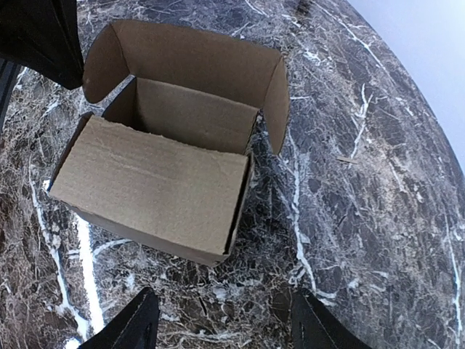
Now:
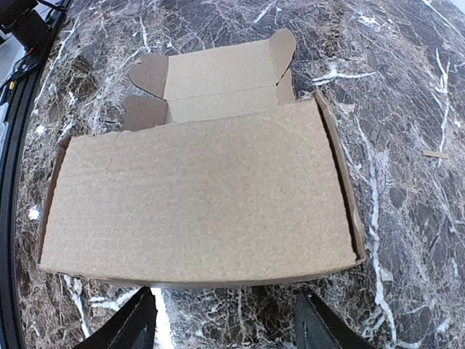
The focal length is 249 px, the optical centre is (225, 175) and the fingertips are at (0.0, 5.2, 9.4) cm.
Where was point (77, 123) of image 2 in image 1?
[63, 103]
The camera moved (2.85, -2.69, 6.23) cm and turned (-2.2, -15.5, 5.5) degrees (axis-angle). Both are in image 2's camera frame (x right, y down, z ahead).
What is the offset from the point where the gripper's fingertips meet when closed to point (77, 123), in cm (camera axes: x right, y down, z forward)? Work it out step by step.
Same point in image 1: (63, 103)
Lens distortion: too large to triangulate
Depth by eye ≈ 23.8 cm
Right of the camera ≈ -16.4 cm
Down from the camera ≈ -5.6 cm
From the fingertips = (right, down, depth) − fingertips = (-16.4, -5.6, 23.8) − (0.0, 5.2, 9.4) = (-16.4, -10.8, 14.4) cm
Would the fingertips close on that exact spot? no
